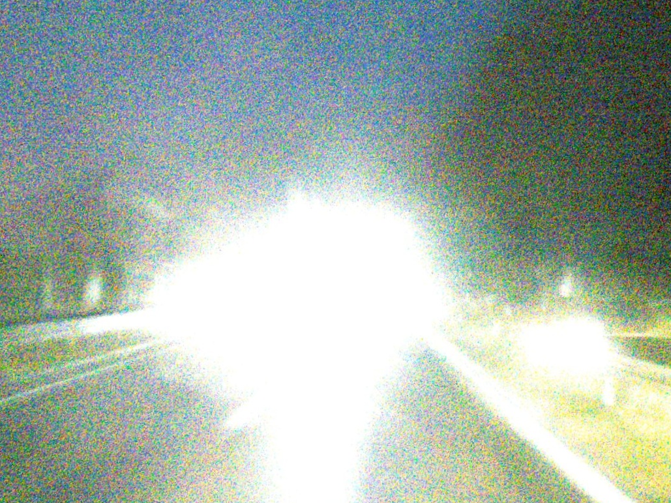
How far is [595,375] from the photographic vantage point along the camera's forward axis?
16716 millimetres

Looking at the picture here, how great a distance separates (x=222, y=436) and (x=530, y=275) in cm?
1326

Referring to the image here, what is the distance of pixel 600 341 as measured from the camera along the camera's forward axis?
1712cm

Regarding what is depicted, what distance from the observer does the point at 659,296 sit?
17.1 metres

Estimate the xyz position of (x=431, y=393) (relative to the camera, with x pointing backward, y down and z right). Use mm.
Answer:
(-15660, 2022, 1431)

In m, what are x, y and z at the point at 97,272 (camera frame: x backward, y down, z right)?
(-27.57, 0.53, -6.10)

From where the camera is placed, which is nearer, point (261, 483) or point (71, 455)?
point (261, 483)

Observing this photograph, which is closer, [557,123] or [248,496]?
[248,496]

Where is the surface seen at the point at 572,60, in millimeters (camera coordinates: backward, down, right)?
(-29181, -5073, 6602)

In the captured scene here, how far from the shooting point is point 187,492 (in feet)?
25.6

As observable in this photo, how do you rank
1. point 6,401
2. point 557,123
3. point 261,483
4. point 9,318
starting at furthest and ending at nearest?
point 557,123
point 9,318
point 6,401
point 261,483

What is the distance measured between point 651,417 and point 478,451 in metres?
2.71

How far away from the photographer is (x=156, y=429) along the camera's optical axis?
37.1 ft

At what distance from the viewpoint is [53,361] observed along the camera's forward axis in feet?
65.5

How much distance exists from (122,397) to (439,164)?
54605 mm

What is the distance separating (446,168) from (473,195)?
3.64 meters

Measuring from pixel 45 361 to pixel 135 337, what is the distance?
7781 millimetres

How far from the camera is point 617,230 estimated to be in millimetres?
25913

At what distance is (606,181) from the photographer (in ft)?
107

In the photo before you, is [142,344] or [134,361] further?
[142,344]

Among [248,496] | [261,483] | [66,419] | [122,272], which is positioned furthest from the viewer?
[122,272]

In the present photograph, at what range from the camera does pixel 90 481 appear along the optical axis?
8.22 meters

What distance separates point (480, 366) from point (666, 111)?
385 inches
